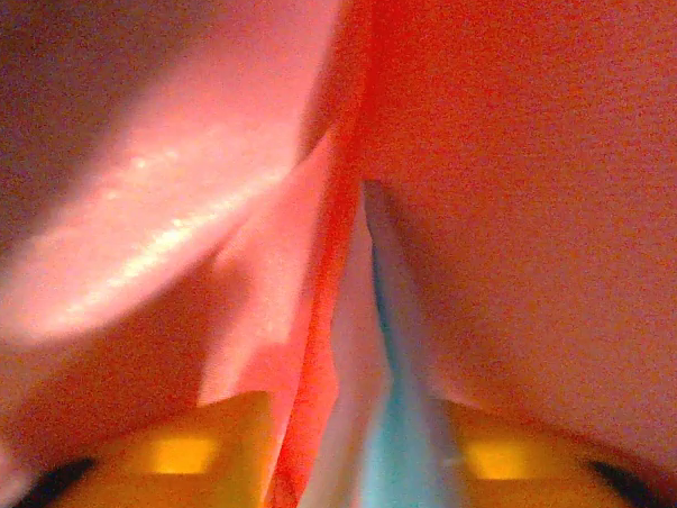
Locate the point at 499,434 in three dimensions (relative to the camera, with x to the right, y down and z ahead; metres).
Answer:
(0.026, 0.030, 0.072)

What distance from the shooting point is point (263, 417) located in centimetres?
7.8

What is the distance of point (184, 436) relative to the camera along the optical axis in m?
0.072

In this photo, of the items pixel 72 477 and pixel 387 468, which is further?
pixel 387 468

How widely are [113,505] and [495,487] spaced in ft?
0.163

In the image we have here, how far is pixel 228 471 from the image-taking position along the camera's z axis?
0.206 feet

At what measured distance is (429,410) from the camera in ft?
0.269

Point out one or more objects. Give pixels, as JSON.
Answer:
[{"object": "bag", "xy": [515, 154]}]

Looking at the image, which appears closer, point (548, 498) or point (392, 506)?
point (548, 498)

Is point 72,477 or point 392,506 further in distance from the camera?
point 392,506

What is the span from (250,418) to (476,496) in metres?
0.040

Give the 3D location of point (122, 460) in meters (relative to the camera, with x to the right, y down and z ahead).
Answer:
(-0.032, 0.030, 0.064)

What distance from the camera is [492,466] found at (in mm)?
71

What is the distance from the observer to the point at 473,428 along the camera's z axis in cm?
7.4

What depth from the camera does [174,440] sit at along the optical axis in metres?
0.071

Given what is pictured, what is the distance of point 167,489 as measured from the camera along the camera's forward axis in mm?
58
